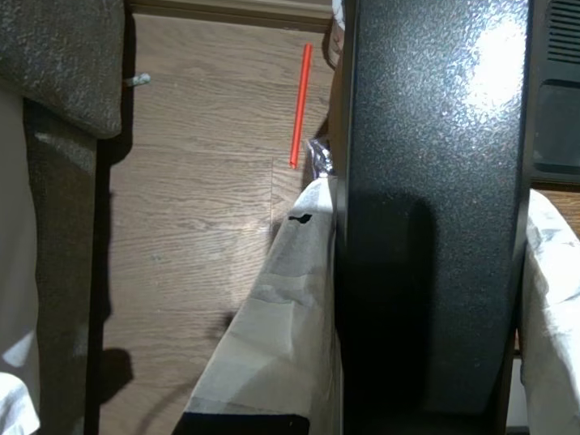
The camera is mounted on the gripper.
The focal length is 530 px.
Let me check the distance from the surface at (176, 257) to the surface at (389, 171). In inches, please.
33.7 inches
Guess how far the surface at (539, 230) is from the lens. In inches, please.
4.1 inches
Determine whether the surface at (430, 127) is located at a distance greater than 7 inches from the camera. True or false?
false
